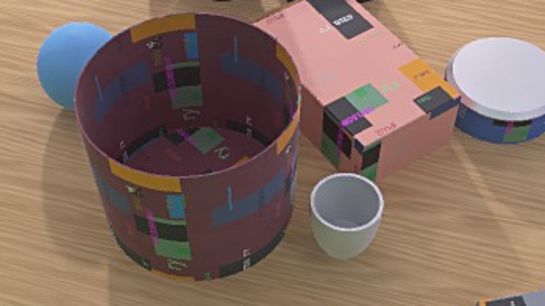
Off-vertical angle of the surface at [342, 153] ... 0 deg
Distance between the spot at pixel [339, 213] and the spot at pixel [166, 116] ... 0.148 metres
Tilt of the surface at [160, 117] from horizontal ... 89 deg
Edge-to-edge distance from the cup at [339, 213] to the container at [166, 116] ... 0.014 metres
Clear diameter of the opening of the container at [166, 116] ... 0.136 metres
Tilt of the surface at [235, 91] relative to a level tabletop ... 89 deg
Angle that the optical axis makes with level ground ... 50 deg
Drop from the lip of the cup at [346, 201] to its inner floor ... 0.041 metres
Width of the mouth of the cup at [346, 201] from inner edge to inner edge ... 0.042 metres
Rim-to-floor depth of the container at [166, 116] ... 0.110 metres
